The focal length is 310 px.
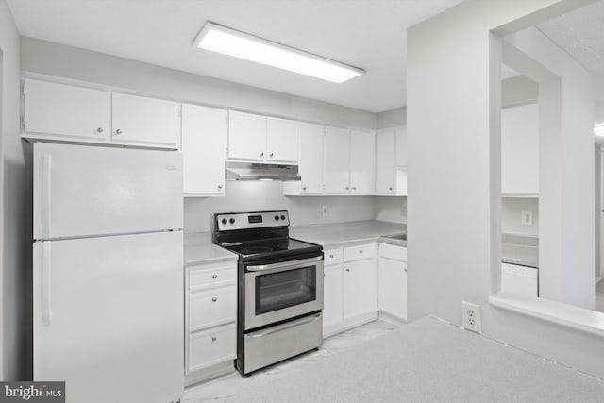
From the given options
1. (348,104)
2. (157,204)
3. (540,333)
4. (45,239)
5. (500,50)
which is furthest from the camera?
(348,104)

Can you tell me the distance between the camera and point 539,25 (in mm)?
1688

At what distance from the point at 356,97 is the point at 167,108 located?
72.9 inches

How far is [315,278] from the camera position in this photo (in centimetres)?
278

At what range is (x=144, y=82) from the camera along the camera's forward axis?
7.69 ft

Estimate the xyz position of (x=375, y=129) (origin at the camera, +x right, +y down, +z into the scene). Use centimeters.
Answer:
(92, -90, 392)

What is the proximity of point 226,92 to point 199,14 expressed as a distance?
1.03m

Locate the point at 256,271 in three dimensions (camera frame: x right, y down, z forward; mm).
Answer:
(-356, 544, 2422)

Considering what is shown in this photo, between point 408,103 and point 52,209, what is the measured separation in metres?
2.02

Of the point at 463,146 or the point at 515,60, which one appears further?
the point at 515,60

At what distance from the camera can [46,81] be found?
201cm

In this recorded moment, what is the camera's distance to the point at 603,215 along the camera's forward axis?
5.11 m

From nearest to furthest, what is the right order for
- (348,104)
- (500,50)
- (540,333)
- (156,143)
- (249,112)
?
(540,333) → (500,50) → (156,143) → (249,112) → (348,104)

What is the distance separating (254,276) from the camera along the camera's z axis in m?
2.42

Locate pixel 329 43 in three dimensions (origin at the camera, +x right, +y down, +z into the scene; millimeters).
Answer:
(180, -1017, 2008)

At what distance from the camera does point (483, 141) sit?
53.4 inches

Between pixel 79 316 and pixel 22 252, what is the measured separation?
62 centimetres

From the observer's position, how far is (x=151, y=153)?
6.48ft

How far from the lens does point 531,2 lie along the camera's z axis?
1236 mm

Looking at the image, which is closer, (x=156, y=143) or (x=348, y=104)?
(x=156, y=143)

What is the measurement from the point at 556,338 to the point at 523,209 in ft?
6.96

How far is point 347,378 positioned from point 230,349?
1732mm

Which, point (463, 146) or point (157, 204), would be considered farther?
point (157, 204)
